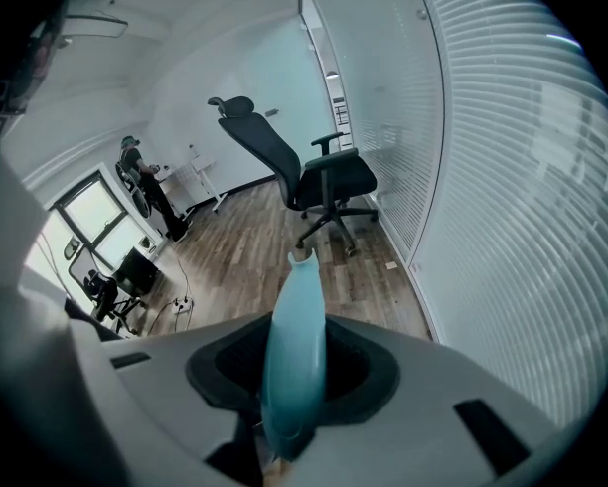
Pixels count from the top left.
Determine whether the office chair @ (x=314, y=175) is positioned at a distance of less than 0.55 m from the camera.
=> No.
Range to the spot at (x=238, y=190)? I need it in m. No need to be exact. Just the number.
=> 2.71
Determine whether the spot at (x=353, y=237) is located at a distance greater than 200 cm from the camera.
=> No.
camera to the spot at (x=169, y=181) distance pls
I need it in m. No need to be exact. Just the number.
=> 1.89
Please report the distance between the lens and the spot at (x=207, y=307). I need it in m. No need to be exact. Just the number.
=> 1.01
